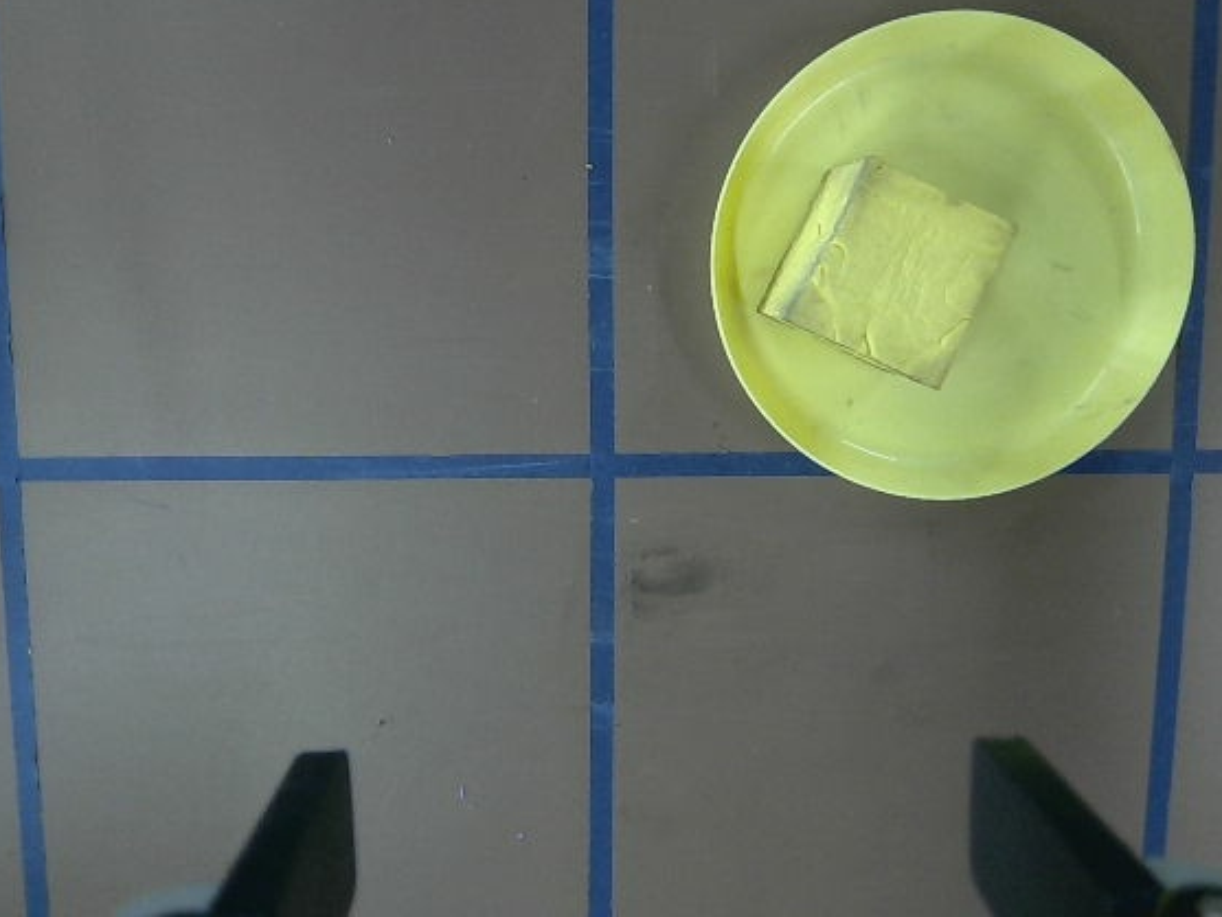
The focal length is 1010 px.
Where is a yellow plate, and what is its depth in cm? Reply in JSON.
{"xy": [994, 106], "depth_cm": 39.5}
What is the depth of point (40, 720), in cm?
42.8
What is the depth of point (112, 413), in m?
0.413
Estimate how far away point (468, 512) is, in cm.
41.7
